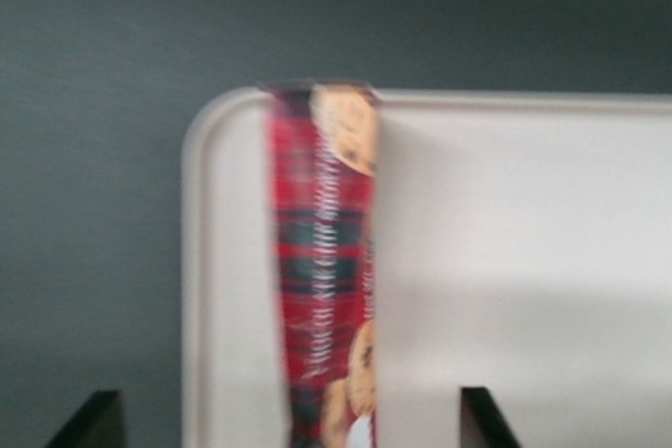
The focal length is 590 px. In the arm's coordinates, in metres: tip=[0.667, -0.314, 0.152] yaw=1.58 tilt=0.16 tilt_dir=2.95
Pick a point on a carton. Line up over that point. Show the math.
Carton: pixel (323, 286)
Where the gripper would land: (292, 351)
Gap right in the image: about 0.011 m
Gap up in the image: about 0.024 m
Image right, in the arm's axes = (cos(yaw), sin(yaw)) = (cos(1.58), sin(1.58)) = (-0.009, 1.000)
Image up, in the arm's axes = (-sin(yaw), cos(yaw)) = (-1.000, -0.009)
Move = gap right * image right + gap up * image up = 0.011 * (-0.009, 1.000) + 0.024 * (-1.000, -0.009) = (-0.024, 0.011) m
New position = tip + move = (0.667, -0.314) + (-0.024, 0.011) = (0.643, -0.303) m
Distance to move = sqrt((-0.024)^2 + 0.011^2) = 0.026 m
Already lined up (within 0.02 m)? 0.026 >= 0.02, so no
